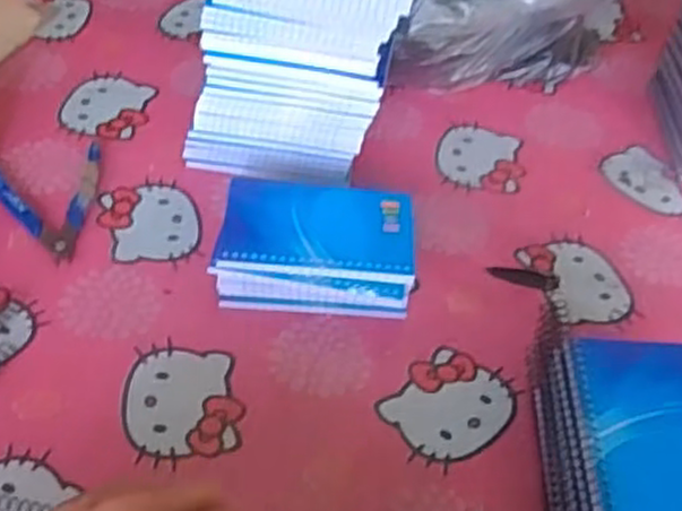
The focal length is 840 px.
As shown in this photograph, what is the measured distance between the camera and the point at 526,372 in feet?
1.87

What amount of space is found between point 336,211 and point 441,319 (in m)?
0.11

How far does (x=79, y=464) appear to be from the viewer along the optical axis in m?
0.50

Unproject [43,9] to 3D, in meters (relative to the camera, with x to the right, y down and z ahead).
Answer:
(-0.290, -0.240, 0.810)

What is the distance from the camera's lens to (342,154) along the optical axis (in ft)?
2.16

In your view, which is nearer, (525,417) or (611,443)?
(611,443)

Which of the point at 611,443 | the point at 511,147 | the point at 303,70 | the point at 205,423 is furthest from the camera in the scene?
the point at 511,147

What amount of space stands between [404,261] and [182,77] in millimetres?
303

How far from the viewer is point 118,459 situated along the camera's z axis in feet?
1.64

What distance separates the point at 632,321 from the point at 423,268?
15.3 centimetres

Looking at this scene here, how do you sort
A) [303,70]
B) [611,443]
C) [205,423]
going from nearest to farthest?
[611,443]
[205,423]
[303,70]

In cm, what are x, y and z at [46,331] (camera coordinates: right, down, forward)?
(-19.7, 5.1, 55.6)

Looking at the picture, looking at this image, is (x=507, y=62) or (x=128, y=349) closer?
(x=128, y=349)

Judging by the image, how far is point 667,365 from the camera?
0.50 meters

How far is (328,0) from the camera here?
0.58m

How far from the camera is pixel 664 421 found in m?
0.47

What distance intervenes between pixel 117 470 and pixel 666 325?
390 mm

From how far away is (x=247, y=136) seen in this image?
0.66 meters

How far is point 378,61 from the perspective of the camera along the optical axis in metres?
0.62

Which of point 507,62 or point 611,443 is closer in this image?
point 611,443

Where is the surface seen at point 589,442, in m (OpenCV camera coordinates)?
(0.135, 0.102, 0.464)

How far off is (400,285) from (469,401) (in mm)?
88

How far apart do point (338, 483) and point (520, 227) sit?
26.4cm
